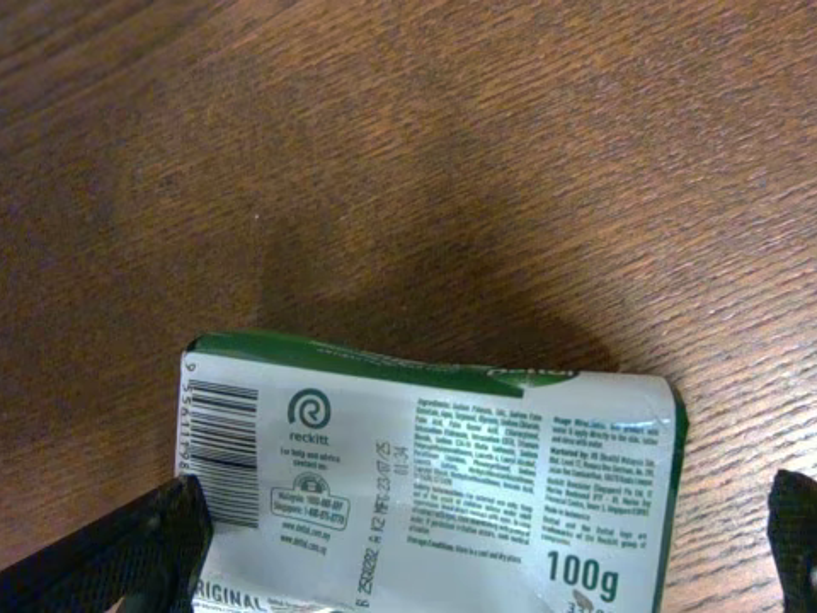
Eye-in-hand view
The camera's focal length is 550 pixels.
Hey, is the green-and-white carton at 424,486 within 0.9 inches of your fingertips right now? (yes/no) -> yes
